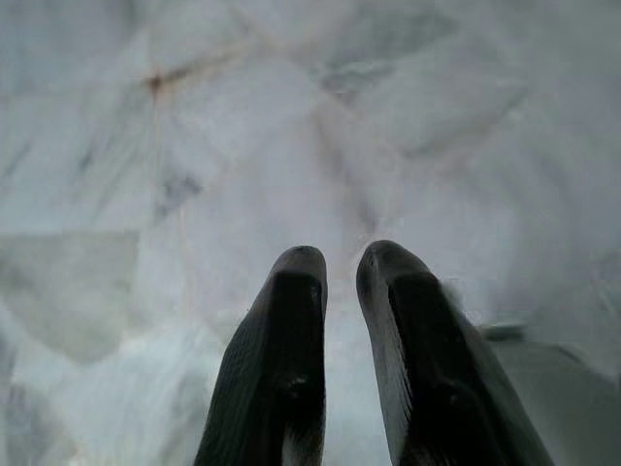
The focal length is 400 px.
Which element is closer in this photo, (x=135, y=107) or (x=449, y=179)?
(x=449, y=179)

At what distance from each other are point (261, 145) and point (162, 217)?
0.811 feet

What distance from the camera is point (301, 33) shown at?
0.806 metres

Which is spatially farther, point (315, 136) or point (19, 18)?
point (19, 18)

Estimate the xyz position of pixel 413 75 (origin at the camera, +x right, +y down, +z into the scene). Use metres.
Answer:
(0.197, -0.312, 0.775)

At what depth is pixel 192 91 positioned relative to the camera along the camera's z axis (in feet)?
2.694

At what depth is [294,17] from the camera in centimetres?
81.3

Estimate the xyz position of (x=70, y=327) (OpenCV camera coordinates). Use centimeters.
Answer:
(-50.4, 19.4, 81.5)

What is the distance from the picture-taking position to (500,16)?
0.798m

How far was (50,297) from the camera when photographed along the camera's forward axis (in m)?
0.833

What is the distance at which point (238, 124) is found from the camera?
794 mm

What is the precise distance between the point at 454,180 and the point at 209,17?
61.5cm

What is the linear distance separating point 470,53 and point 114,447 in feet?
3.392

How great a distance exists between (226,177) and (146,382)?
0.423 metres

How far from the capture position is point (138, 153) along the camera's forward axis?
0.825 meters

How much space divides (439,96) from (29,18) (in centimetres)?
96.0

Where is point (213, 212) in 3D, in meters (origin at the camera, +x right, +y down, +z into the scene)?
(-0.194, -0.042, 0.772)

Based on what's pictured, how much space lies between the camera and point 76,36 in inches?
35.30

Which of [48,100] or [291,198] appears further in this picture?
[48,100]

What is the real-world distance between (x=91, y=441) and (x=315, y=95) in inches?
31.61

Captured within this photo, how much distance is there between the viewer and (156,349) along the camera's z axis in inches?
29.88
